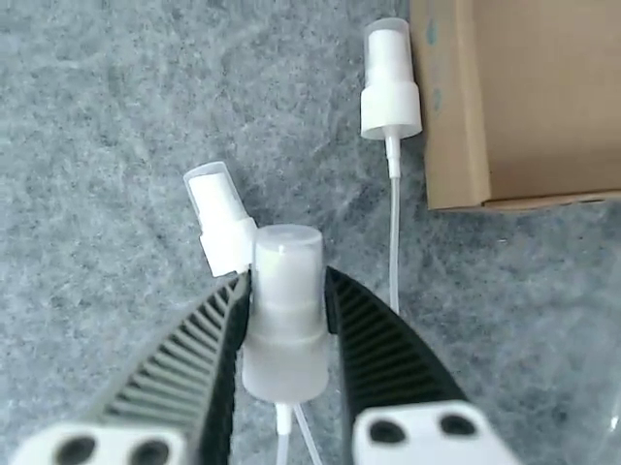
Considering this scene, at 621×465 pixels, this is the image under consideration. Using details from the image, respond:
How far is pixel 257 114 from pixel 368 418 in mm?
127

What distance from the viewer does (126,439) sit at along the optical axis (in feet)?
0.239

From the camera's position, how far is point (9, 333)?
176 mm

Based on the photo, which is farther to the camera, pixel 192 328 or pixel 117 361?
pixel 117 361

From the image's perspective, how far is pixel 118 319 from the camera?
0.575 feet

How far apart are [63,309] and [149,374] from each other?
0.107 metres

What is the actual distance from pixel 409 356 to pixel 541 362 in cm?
10.7

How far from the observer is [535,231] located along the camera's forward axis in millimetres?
173

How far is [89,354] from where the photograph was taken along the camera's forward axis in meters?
0.176

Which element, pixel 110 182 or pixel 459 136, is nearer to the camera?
pixel 459 136

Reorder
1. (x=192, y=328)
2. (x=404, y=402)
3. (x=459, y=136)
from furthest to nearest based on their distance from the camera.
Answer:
(x=459, y=136) → (x=192, y=328) → (x=404, y=402)

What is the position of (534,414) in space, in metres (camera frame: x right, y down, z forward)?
(0.089, 0.070, 0.173)

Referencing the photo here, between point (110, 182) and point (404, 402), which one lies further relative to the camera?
point (110, 182)

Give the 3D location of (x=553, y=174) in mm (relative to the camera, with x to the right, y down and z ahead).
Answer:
(103, -26, 186)

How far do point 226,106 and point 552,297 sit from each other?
0.149 meters

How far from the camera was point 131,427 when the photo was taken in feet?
0.251

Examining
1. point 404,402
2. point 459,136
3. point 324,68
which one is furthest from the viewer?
point 324,68

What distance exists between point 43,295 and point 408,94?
16.1 cm

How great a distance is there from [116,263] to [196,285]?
33mm

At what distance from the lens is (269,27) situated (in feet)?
0.560

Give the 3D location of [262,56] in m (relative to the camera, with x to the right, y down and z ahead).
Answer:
(-0.018, -0.070, 0.171)

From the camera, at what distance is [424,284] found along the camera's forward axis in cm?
17.3

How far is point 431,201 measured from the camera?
167 mm
